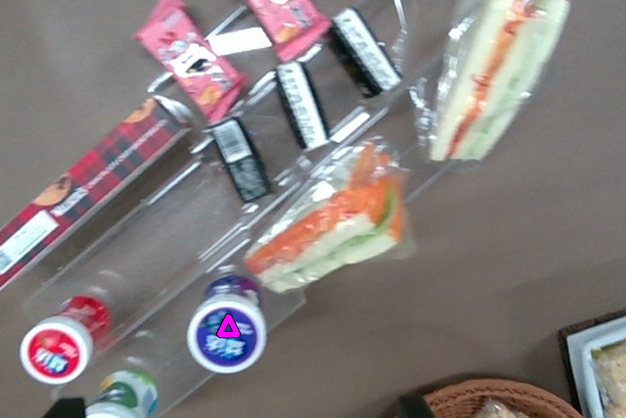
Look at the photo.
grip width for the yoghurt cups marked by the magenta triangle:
2 inches.
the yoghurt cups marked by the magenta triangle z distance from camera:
15 inches.
